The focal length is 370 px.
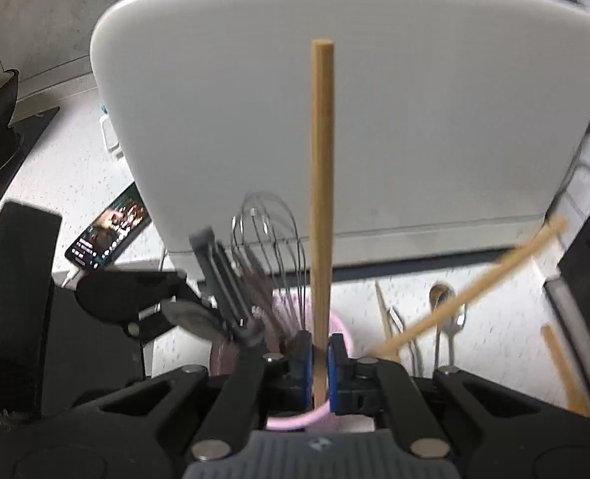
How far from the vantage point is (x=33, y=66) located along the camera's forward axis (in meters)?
0.71

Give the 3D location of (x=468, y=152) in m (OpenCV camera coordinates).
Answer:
(0.131, -0.067, 0.256)

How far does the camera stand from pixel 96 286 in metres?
0.20

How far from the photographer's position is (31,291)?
13.0 centimetres

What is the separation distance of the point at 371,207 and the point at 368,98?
99 millimetres

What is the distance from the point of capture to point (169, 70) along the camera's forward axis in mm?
193

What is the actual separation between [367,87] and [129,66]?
5.68 inches

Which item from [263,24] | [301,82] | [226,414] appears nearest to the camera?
[226,414]

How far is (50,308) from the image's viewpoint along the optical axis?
0.543 ft

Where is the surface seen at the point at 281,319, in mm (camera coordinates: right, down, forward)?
(-9, 54, 250)

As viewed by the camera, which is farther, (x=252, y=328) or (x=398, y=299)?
(x=398, y=299)

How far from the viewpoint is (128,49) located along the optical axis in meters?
0.18

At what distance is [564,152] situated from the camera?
25.8 cm

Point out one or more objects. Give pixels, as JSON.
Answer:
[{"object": "spoon", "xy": [455, 324]}]

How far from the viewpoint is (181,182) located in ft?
0.85

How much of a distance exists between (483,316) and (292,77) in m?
0.28

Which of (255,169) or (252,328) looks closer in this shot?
(252,328)

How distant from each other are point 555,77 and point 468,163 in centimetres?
10.1
